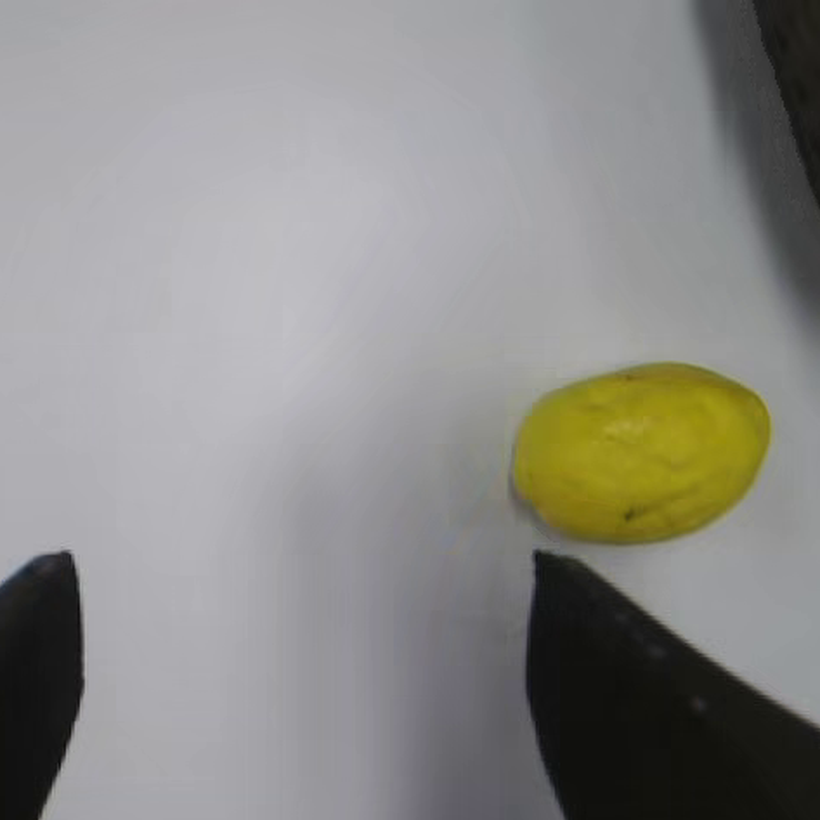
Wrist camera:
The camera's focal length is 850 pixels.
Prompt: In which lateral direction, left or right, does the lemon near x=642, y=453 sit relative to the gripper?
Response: right

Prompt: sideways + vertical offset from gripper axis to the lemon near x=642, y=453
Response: right: 11.2 centimetres and down: 4.3 centimetres

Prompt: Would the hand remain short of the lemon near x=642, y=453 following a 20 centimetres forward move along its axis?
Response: no

